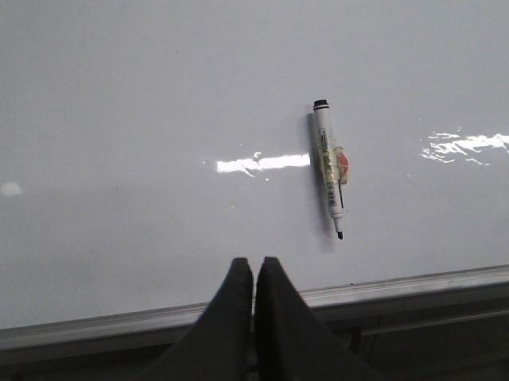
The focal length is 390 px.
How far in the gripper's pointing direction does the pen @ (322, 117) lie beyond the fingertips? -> 27.3 cm
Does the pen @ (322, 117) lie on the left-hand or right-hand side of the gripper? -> right
